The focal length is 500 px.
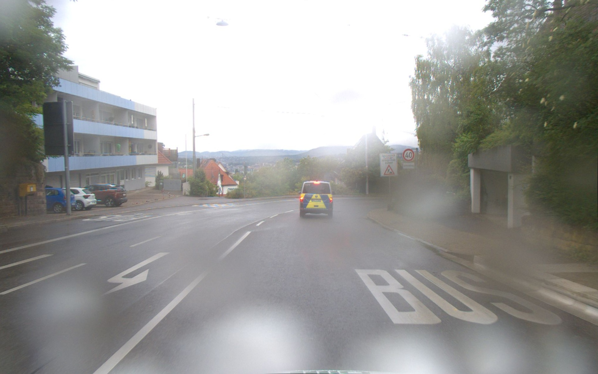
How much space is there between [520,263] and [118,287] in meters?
6.87

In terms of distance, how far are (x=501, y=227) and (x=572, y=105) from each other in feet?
28.1

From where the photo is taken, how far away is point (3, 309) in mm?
6492

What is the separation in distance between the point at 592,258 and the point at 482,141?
11.3 m

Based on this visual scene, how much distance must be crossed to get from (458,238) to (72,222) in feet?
52.9

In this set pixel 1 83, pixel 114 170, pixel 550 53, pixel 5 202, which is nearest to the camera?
pixel 550 53

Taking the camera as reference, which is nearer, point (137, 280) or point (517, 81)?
point (137, 280)

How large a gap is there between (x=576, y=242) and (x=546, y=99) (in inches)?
121

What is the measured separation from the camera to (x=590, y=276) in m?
7.60

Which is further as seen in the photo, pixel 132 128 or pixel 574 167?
pixel 132 128

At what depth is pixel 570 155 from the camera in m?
10.0

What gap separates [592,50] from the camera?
28.4ft

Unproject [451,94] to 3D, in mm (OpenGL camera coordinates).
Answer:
(14813, 8609, -50628)

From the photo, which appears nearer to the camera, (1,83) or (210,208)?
(1,83)

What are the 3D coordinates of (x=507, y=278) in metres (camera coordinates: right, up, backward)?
(3.52, -1.55, -8.70)

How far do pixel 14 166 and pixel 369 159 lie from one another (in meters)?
51.4

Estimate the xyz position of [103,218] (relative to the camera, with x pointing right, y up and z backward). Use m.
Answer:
(-9.69, -1.59, -24.35)

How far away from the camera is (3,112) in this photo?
67.5 feet

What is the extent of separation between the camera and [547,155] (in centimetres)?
1117

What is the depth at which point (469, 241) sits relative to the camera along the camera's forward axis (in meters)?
13.9

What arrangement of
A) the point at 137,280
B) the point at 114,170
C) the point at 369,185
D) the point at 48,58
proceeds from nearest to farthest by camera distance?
the point at 137,280, the point at 48,58, the point at 114,170, the point at 369,185

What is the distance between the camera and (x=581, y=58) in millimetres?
8891

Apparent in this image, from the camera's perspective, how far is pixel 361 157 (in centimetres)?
6892
